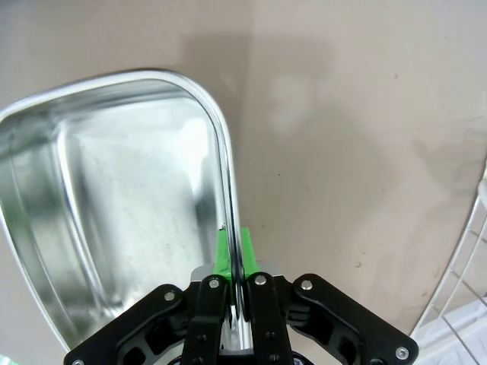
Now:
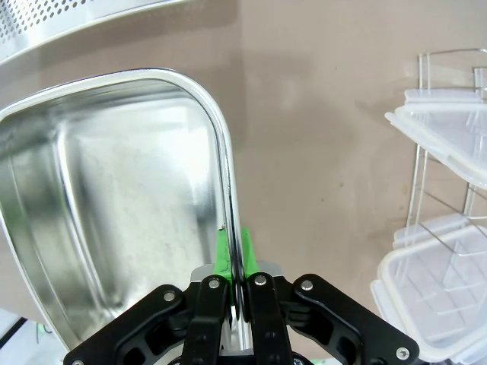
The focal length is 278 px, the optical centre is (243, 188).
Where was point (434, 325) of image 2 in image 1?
out of view
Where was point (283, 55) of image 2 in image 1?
[309, 35]
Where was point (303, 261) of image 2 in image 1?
hidden
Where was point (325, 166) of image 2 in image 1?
[341, 236]
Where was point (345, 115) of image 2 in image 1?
[390, 160]
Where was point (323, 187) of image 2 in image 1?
[331, 265]
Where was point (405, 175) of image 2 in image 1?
[444, 254]
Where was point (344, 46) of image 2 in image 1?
[410, 46]
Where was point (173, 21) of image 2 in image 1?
out of view
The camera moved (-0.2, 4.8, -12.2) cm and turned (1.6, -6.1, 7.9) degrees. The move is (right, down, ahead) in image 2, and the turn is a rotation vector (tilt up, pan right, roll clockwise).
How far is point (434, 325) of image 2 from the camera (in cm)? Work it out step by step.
In image 1: out of view, so can't triangulate
Estimated depth: about 18.4 cm
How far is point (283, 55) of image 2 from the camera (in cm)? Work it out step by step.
In image 1: (309, 35)
Lens distortion: too large to triangulate
Estimated depth: about 25.0 cm
